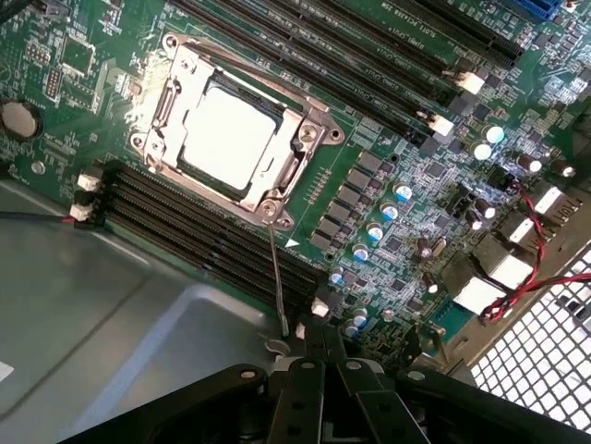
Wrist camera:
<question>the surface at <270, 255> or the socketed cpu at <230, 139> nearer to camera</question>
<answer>Going with the socketed cpu at <230, 139>.</answer>
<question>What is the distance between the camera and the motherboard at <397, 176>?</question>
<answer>That's 191 mm.</answer>
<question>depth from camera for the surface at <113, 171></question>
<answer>Roughly 202 mm from the viewpoint.</answer>
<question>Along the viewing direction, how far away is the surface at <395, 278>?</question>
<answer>Approximately 214 mm.</answer>
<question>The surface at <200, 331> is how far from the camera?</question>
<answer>The camera is 207 mm from the surface at <200, 331>.</answer>
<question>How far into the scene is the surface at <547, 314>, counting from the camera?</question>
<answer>I'd say 158 mm.</answer>
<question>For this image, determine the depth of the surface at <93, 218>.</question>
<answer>Around 212 mm.</answer>
